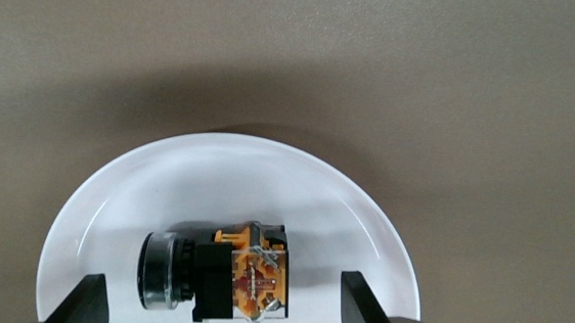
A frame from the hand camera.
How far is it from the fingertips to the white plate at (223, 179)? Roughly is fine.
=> 5 cm.
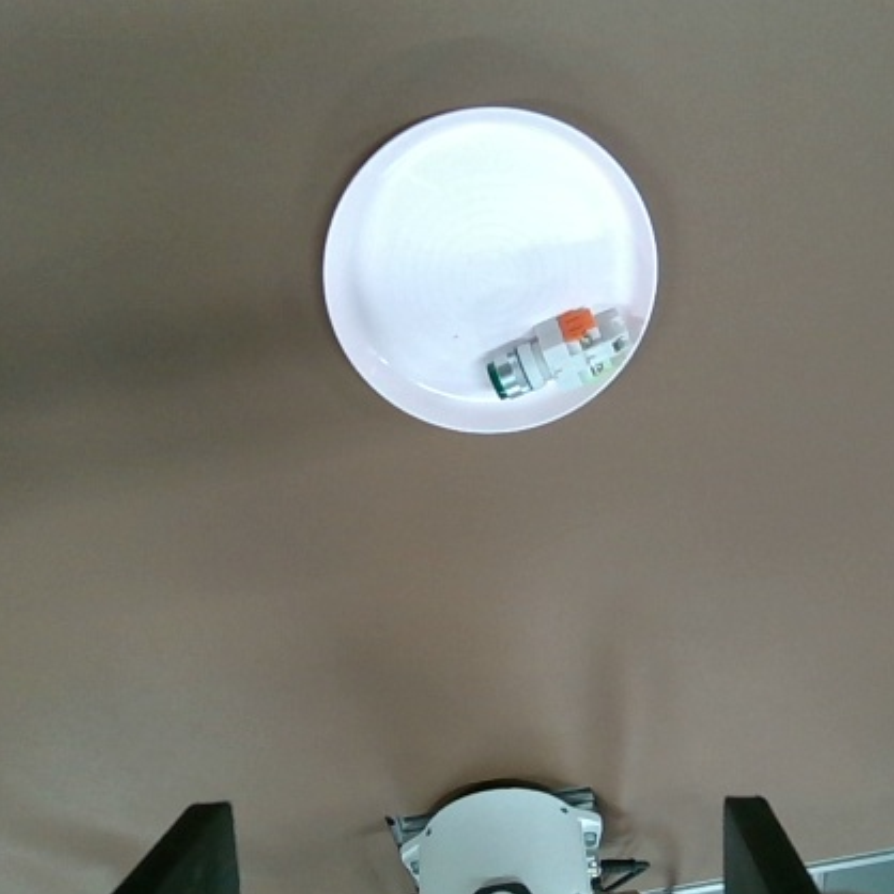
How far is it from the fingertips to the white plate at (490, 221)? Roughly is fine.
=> 36 cm.
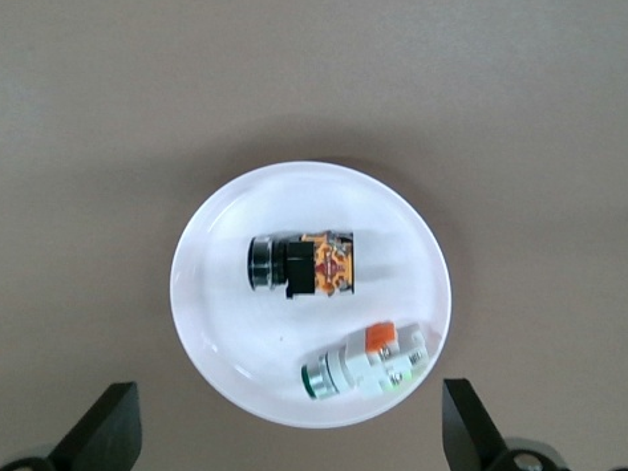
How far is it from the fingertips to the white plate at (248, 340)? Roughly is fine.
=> 21 cm.
